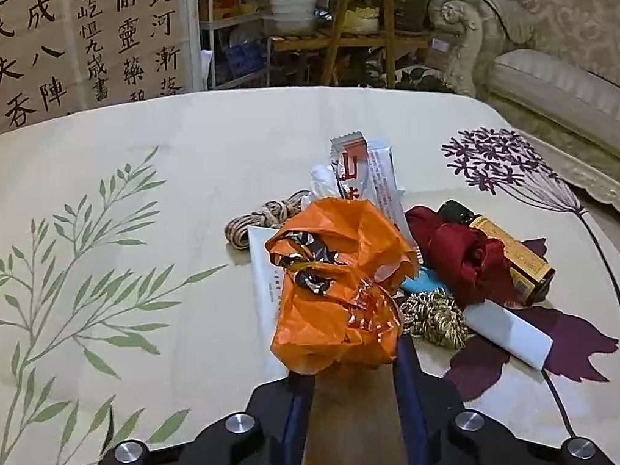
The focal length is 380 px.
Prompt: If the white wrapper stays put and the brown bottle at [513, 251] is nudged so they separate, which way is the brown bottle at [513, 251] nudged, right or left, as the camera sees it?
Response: right

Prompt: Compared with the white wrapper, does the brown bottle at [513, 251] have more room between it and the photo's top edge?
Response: yes

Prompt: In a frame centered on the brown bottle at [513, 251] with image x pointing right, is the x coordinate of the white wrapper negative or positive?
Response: negative

